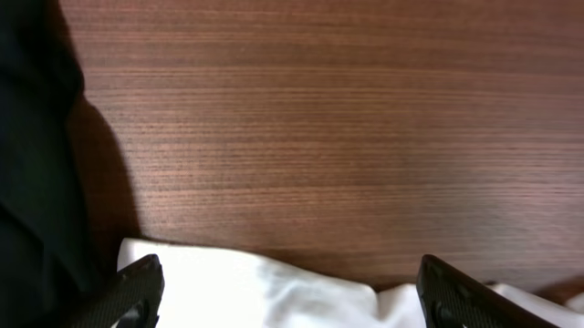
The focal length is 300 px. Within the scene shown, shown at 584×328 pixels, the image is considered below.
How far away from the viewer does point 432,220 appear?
17.5cm

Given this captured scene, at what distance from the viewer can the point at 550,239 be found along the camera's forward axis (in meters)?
0.179

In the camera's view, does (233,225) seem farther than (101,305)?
Yes

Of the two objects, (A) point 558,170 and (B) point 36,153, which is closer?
(B) point 36,153

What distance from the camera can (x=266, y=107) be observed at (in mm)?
174

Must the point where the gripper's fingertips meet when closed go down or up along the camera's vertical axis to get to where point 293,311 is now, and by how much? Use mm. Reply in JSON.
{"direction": "down", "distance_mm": 47}

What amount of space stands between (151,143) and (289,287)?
4.42 inches

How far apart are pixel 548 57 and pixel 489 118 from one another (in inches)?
2.40

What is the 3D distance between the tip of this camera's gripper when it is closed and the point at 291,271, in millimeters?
75

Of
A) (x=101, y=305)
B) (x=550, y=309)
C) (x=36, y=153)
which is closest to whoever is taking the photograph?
(x=101, y=305)

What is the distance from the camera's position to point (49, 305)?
0.470ft

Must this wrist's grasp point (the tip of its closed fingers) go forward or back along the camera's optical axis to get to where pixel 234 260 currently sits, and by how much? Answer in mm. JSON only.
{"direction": "forward", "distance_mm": 65}

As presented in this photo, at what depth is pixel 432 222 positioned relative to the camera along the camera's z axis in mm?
175

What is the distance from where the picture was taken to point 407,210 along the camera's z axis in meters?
0.174

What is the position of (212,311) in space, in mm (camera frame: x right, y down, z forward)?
(-42, 77, 155)

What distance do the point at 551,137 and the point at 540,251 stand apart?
0.073 m

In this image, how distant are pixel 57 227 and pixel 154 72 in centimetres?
9.5

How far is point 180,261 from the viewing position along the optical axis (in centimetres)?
15.5

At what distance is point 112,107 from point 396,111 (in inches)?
6.55

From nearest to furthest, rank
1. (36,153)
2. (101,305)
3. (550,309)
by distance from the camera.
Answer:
(101,305)
(36,153)
(550,309)

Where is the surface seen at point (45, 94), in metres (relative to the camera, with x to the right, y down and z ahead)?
(-0.125, -0.035, 0.147)

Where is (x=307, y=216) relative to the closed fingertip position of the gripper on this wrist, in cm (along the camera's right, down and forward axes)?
(0.9, -0.4, 7.5)

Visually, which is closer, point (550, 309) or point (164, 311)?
point (164, 311)

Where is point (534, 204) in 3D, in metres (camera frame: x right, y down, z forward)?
(0.149, 0.025, 0.181)

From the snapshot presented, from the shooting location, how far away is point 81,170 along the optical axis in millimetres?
163

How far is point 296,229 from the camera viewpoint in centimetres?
16.9

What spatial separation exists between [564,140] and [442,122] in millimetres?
82
